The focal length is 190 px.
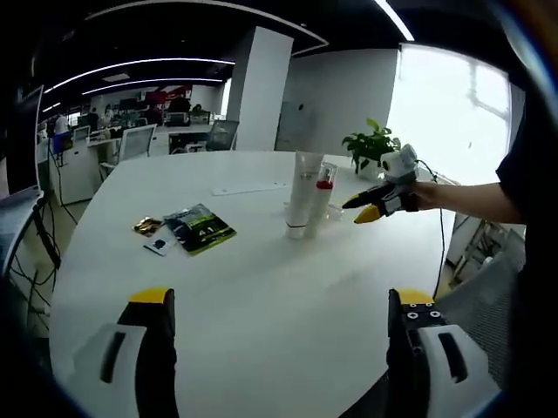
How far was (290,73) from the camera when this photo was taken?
3.311 metres

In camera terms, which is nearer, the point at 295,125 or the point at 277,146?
the point at 295,125

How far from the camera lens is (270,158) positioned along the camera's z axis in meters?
1.017

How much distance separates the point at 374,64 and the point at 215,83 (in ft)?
15.793

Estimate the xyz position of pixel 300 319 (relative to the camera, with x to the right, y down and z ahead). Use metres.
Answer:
(0.025, 0.158, 0.229)

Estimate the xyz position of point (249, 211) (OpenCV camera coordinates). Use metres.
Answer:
(-0.085, 0.007, 0.472)

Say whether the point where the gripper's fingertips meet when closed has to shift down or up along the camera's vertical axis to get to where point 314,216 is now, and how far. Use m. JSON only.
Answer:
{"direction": "up", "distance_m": 0.034}

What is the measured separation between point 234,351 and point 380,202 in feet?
1.160

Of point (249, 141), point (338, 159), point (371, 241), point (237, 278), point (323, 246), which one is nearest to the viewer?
point (237, 278)

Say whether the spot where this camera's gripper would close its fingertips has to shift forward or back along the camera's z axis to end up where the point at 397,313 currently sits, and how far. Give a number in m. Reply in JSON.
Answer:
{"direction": "back", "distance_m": 0.051}

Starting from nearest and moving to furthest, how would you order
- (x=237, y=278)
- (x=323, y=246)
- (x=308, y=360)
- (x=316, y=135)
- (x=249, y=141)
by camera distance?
1. (x=308, y=360)
2. (x=237, y=278)
3. (x=323, y=246)
4. (x=249, y=141)
5. (x=316, y=135)

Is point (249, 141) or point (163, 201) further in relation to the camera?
point (249, 141)

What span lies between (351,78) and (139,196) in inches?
125.09

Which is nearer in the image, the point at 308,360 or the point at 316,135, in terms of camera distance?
the point at 308,360

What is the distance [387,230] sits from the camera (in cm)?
49.8

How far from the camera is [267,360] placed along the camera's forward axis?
16.6cm

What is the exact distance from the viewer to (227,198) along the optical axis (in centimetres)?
51.7

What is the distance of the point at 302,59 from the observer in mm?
2966

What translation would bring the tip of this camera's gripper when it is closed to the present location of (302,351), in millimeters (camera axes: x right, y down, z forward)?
(29, 133, 59)

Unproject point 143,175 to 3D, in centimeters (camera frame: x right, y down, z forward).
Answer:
(-56.0, -13.4, 57.8)

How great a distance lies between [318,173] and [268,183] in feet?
1.129

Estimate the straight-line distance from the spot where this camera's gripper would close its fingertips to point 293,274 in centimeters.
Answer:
19.4

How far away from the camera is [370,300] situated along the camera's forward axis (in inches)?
10.50

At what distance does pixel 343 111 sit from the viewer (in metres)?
2.566

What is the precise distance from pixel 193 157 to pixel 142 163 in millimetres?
285

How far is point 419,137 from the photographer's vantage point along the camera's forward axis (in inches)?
69.11

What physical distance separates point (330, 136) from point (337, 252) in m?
2.914
